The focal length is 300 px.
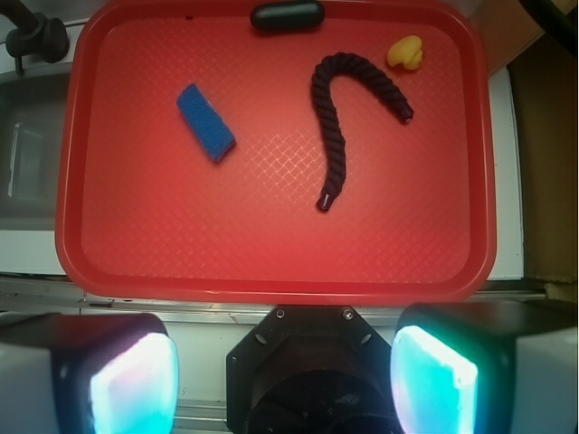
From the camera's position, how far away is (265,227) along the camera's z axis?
28.2 centimetres

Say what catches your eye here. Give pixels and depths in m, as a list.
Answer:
- duck (405,52): 0.279 m

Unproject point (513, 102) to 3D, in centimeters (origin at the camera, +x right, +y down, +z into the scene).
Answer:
(25.9, -12.9, 30.1)

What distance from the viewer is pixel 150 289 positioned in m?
0.268

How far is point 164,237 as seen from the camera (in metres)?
0.282

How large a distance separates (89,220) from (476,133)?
0.388 metres

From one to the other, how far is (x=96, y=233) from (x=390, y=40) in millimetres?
355

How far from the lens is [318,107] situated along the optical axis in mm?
284

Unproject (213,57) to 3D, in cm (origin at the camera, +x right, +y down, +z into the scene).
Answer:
(-6.2, -16.6, 29.5)

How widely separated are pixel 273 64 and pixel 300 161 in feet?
0.338

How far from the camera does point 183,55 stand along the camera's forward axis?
29.5cm

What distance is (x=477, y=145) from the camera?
0.918 ft

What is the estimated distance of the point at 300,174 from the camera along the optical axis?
286mm

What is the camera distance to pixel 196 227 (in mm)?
283

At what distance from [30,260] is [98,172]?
0.122 meters
